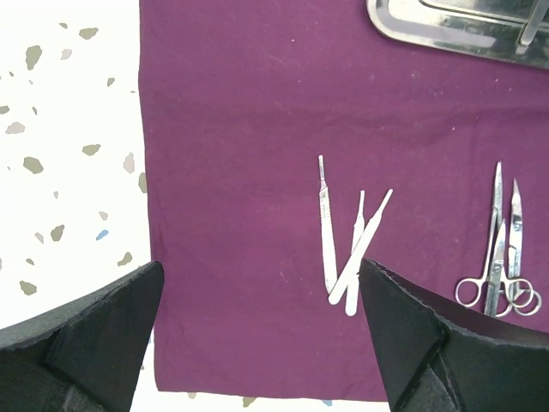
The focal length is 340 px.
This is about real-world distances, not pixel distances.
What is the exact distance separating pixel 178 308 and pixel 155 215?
0.097 meters

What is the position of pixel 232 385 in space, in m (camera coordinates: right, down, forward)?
(-0.050, 0.184, 0.346)

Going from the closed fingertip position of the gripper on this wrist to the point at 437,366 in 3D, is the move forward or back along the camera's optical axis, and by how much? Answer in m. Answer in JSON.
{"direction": "back", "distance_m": 0.070}

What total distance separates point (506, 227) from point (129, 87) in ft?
1.251

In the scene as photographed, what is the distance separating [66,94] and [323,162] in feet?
0.826

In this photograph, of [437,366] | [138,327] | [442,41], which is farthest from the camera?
[442,41]

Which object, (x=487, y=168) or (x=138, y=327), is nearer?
(x=138, y=327)

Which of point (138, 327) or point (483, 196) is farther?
point (483, 196)

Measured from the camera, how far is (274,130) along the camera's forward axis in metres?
0.312

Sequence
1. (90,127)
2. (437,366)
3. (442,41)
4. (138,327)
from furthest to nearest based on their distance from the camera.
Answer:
1. (90,127)
2. (442,41)
3. (138,327)
4. (437,366)

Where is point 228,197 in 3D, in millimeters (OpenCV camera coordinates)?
(-49, -10, 321)

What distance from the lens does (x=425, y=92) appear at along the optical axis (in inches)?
11.92

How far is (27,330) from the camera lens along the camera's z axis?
7.6 cm

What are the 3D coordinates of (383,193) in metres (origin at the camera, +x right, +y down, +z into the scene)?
(0.097, -0.014, 0.316)

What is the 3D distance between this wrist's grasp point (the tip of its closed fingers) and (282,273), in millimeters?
185

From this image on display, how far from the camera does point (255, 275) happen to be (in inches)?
13.00

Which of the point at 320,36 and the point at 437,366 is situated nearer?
the point at 437,366

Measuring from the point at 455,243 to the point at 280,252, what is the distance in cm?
17.0

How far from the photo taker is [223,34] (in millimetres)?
302

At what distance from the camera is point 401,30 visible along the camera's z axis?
0.966 ft

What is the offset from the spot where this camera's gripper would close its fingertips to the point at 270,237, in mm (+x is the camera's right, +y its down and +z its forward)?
(-1, 3, 176)

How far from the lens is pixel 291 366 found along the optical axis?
1.119 feet

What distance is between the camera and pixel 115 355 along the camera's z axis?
4.00 inches

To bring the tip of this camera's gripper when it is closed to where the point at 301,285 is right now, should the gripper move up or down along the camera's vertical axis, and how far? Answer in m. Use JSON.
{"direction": "down", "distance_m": 0.051}

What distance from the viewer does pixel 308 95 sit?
0.307 metres

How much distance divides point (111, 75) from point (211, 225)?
16.9 cm

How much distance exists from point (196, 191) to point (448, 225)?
9.55 inches
